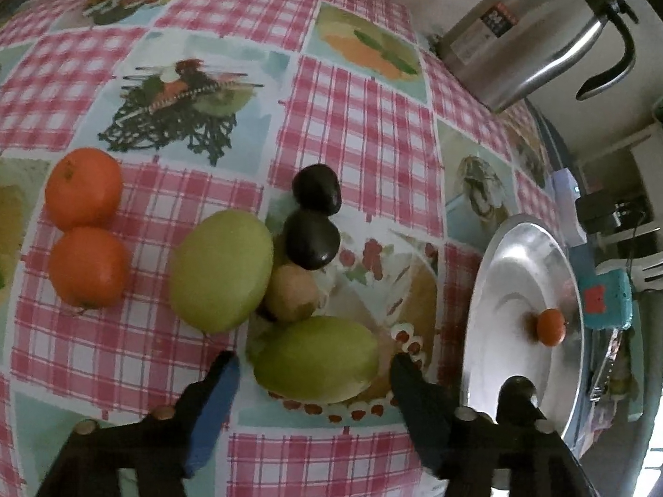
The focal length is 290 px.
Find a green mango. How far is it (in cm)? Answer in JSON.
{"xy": [322, 358], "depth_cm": 10.6}
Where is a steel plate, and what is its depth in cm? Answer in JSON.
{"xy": [526, 276], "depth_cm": 22.1}
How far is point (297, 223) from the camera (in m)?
0.13
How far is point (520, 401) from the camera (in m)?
0.11
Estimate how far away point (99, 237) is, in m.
0.09
